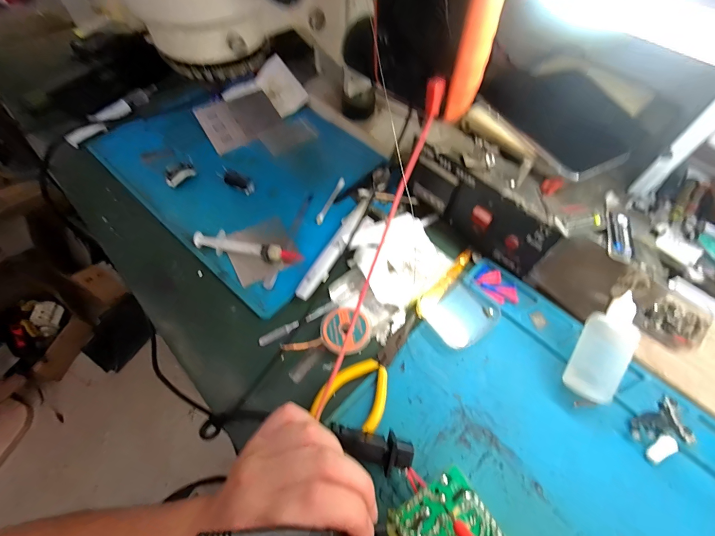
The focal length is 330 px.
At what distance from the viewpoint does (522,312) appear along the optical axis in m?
0.319

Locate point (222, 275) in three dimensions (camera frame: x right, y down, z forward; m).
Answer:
(-0.137, 0.007, 0.339)

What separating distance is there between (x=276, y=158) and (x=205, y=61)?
0.172 m

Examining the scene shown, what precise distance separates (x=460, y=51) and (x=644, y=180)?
0.318 m

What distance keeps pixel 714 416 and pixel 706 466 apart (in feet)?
0.152

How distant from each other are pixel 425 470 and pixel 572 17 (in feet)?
1.475

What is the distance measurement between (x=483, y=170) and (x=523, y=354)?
0.169m

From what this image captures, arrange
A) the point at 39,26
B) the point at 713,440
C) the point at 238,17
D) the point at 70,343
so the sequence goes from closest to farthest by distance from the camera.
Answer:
the point at 238,17 < the point at 713,440 < the point at 39,26 < the point at 70,343

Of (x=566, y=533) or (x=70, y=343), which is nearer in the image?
(x=566, y=533)

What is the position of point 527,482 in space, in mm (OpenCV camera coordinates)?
(128, 161, 251)

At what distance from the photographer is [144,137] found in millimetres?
427

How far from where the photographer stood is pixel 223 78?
0.272m

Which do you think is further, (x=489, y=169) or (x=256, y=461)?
(x=489, y=169)

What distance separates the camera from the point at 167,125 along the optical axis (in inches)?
17.33

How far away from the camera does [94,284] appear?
986 millimetres

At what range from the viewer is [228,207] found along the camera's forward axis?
0.379 meters

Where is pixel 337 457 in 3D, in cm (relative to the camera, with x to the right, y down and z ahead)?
(-1.2, 11.3, 19.9)

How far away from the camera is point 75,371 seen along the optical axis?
0.988 m

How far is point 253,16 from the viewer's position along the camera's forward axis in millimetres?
242

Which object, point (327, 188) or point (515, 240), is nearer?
point (515, 240)

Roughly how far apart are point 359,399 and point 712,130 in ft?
1.370

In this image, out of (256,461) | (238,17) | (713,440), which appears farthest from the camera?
(713,440)

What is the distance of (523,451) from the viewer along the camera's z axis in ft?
0.859
